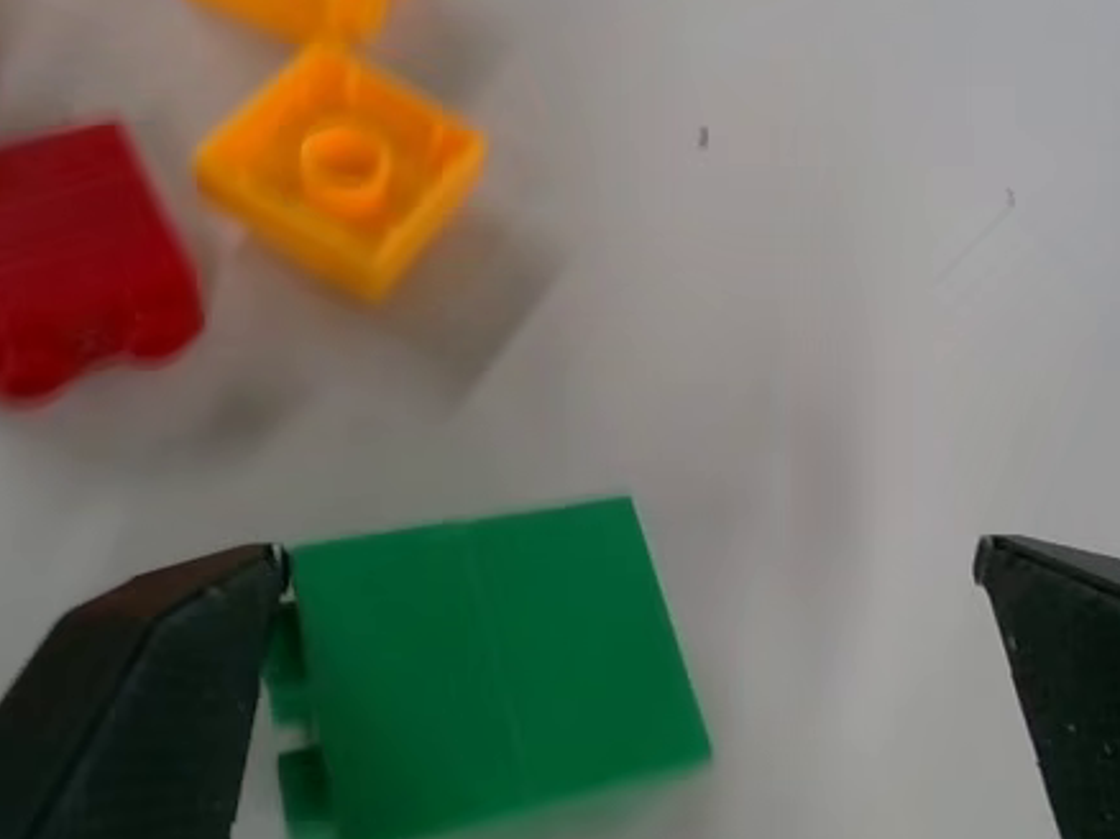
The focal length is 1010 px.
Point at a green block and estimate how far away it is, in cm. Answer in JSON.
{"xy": [479, 671], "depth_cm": 10.7}
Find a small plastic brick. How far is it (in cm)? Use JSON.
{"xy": [52, 269], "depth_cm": 12.9}
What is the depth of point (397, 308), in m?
0.155
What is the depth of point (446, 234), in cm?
16.3
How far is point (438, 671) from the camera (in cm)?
10.6
